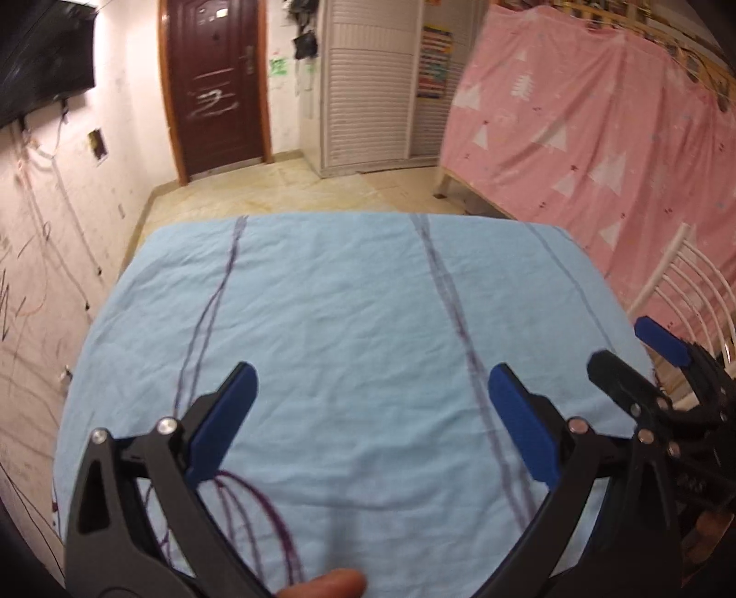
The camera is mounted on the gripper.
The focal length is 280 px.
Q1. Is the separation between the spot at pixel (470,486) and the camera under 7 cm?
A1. nope

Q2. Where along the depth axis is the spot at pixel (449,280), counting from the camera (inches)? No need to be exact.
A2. Around 10 in.

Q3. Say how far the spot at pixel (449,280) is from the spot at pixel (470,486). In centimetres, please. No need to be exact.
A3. Looks like 18 cm.

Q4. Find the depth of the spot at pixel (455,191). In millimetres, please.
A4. Maybe 2015 mm.

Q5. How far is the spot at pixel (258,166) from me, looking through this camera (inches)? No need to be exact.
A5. It's roughly 87 in from the lens.

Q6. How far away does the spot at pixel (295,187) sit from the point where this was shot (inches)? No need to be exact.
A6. About 76 in.

